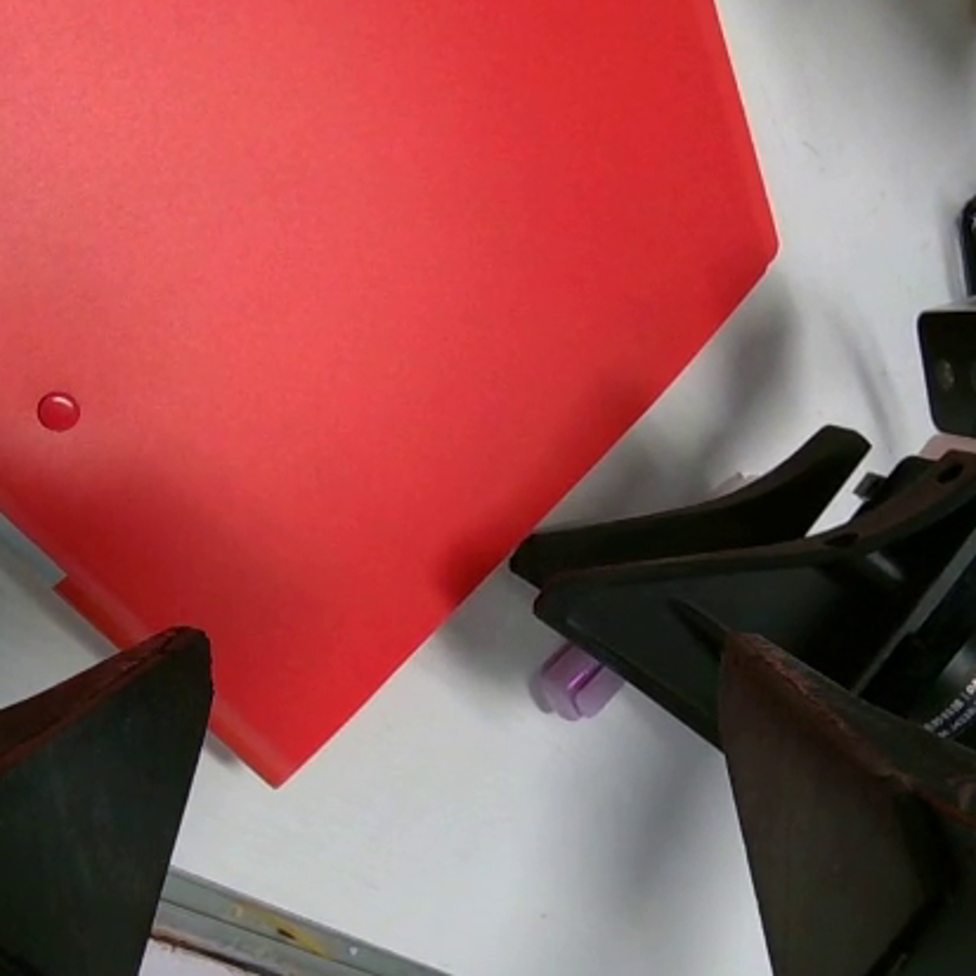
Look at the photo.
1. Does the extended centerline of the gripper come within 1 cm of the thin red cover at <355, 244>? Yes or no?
no
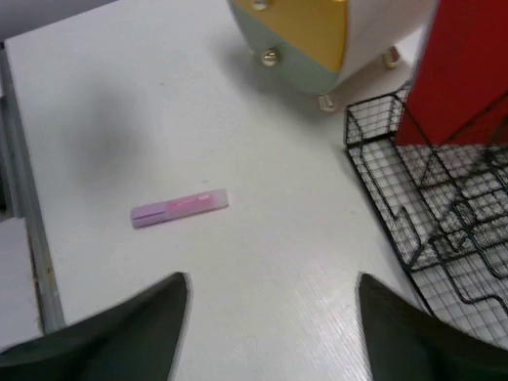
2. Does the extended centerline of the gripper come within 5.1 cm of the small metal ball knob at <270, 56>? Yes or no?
no
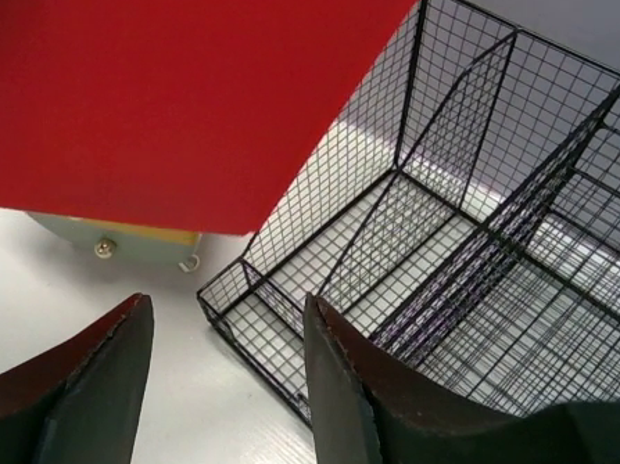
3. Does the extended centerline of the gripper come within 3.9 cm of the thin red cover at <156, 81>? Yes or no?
no
